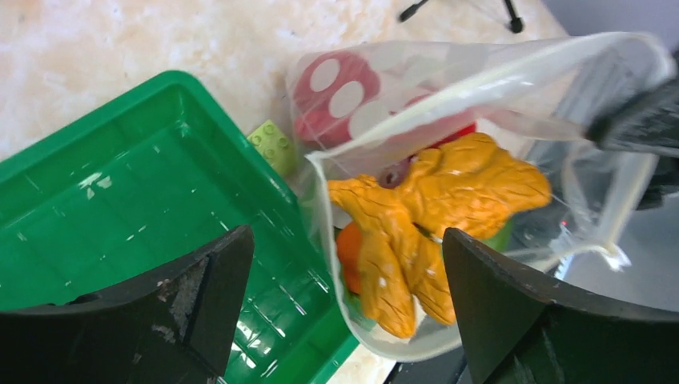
1. Am I, at my fingertips, closer than 20 cm to the bag near (x=527, y=95)? Reply YES or NO.
YES
